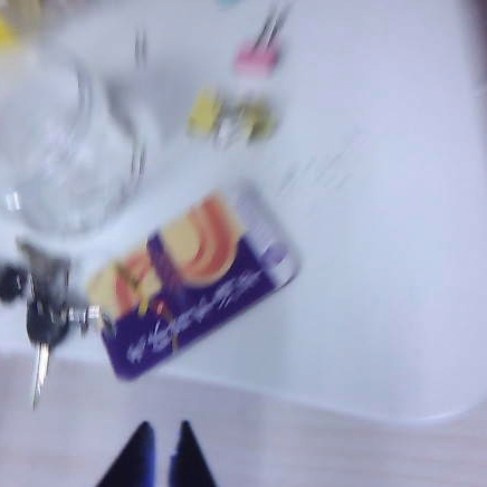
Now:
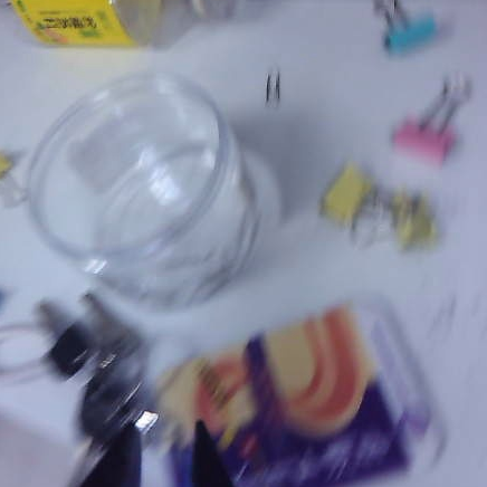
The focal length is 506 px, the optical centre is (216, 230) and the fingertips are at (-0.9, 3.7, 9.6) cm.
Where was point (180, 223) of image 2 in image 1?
[63, 149]
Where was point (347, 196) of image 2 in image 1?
[204, 113]
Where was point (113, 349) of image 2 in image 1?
[46, 274]
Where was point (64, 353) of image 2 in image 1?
[4, 285]
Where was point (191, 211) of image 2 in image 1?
[69, 141]
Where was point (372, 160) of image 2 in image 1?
[221, 84]
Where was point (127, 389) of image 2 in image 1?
[57, 297]
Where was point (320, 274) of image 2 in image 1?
[195, 176]
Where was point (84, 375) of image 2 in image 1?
[26, 299]
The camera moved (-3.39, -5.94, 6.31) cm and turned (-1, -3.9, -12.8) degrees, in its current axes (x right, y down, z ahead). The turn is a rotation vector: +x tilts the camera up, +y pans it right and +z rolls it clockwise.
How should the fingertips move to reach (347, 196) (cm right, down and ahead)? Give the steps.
Match in image 1: (204, 113)
Lens distortion: small
Without the rotation = (204, 113) rotated by (1, 3.9, 12.8) degrees = (266, 108)
Parallax in y = 108 − 196 = -88 px
Pixels from centre = 108 − 230 = -122 px
Depth = (focal length × move down − pixels from centre × move ahead) ÷ parallax = (506 × (-5.94) − (-122) × 6.31) ÷ (-88) = (-3005.64 − (-769.82)) ÷ (-88) = -2235.82 ÷ (-88) = 25.4 cm
Right of the camera = (x − centre x) × depth ÷ focal length = (347 − 216) × 25.4 ÷ 506 = 6.6 cm
Down from the camera = (y − centre y) × depth ÷ focal length = (196 − 230) × 25.4 ÷ 506 = -1.7 cm
From the fingertips = (right, down, depth) − fingertips = (6.6, -1.7, 25.4) − (-0.9, 3.7, 9.6) = (7.5, -5.4, 15.8) cm
Between the fingers? no
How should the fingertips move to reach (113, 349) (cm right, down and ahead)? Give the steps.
Match in image 1: (46, 274)
Lens distortion: small
Without the rotation = (46, 274) rotated by (1, 3.9, 12.8) degrees = (79, 230)
Parallax in y = 230 − 349 = -119 px
Pixels from centre = 230 − 230 = 0 px
Depth = (focal length × move down − pixels from centre × move ahead) ÷ parallax = (506 × (-5.94) − 0 × 6.31) ÷ (-119) = (-3005.64 − 0) ÷ (-119) = -3005.64 ÷ (-119) = 25.3 cm
Right of the camera = (x − centre x) × depth ÷ focal length = (113 − 216) × 25.3 ÷ 506 = -5.2 cm
Down from the camera = (y − centre y) × depth ÷ focal length = (349 − 230) × 25.3 ÷ 506 = 6.0 cm
From the fingertips = (right, down, depth) − fingertips = (-5.2, 6.0, 25.3) − (-0.9, 3.7, 9.6) = (-4.3, 2.3, 15.7) cm
Between the fingers? no
